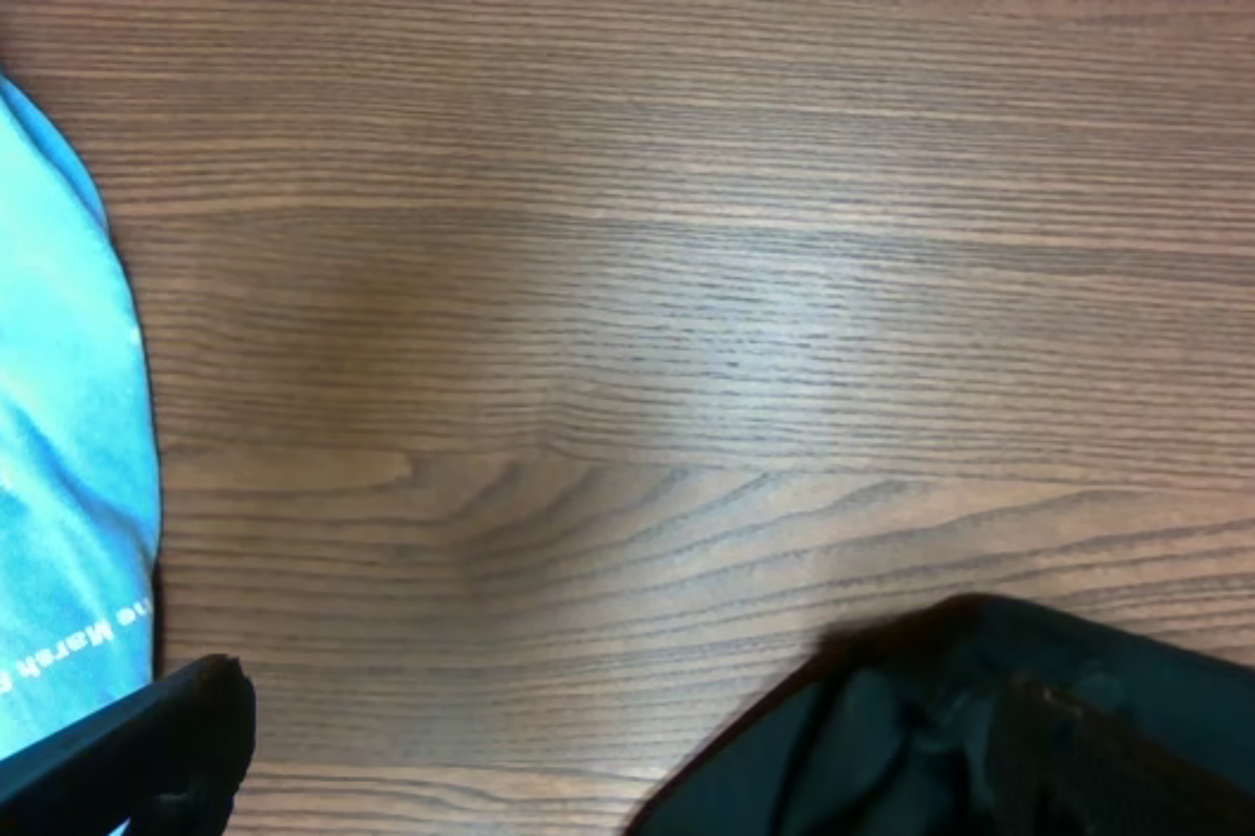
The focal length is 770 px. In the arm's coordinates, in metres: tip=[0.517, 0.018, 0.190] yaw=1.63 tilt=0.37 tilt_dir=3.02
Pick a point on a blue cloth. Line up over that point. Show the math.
Blue cloth: at (10, 436)
Going straight down, the gripper lands at: (587, 473)
Offset right in the image ≈ -0.200 m
Offset up in the image ≈ 0.014 m
Image right, in the arm's axes = (cos(yaw), sin(yaw)) = (cos(1.63), sin(1.63)) = (-0.059, 0.998)
Image up, in the arm's axes = (-sin(yaw), cos(yaw)) = (-0.998, -0.059)
Move = offset right × image right + offset up × image up = -0.200 × (-0.059, 0.998) + 0.014 × (-0.998, -0.059) = (-0.002, -0.200) m
Goal = tip + move = (0.517, 0.018) + (-0.002, -0.200) = (0.515, -0.182) m
Length of the move = √((-0.002)² + (-0.200)²) = 0.200 m
Lined up before moving (within 0.02 m)? 0.200 ≥ 0.02, so no
